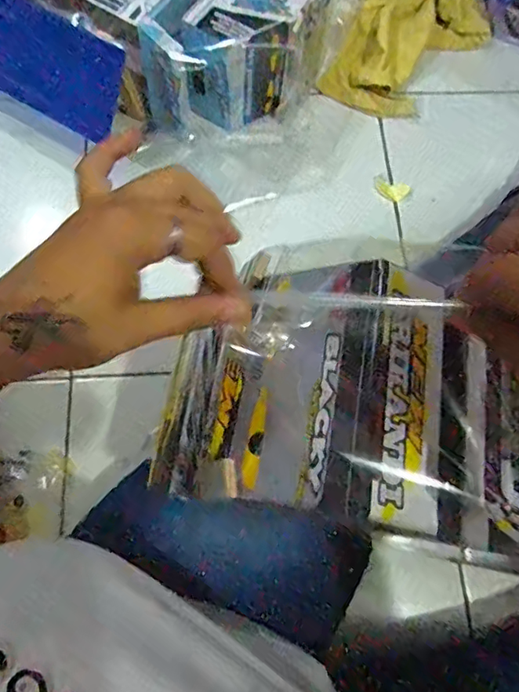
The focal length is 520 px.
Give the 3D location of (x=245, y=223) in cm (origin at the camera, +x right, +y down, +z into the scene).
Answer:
(-1.8, -15.5, 65.8)

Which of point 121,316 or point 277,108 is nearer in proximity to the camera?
point 121,316

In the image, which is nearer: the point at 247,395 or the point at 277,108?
the point at 247,395

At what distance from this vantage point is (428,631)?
0.526 metres

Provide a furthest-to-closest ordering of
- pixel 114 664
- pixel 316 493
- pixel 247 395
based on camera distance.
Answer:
pixel 247 395
pixel 316 493
pixel 114 664

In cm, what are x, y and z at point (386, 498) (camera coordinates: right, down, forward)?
(6.0, 7.2, 25.2)

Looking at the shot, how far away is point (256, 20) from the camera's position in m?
0.583

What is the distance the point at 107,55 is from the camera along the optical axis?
0.558 meters

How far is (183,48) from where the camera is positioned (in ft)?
1.853

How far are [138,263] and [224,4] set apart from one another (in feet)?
1.672

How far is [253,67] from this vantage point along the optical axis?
2.012 ft

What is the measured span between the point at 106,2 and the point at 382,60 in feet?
1.212

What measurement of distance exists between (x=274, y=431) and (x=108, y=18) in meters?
0.516

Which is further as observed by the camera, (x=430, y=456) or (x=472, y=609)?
(x=472, y=609)

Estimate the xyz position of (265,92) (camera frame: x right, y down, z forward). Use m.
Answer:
(0.007, -0.325, 0.659)

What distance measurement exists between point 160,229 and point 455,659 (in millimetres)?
508

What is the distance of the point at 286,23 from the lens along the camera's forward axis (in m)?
0.585

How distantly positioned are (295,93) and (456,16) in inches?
10.86

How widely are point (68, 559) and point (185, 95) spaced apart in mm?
539

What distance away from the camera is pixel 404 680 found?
51.1cm

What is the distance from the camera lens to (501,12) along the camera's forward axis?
2.496 ft

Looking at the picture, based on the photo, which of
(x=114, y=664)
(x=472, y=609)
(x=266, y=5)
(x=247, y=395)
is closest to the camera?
(x=114, y=664)

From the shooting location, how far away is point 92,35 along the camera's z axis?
552 mm
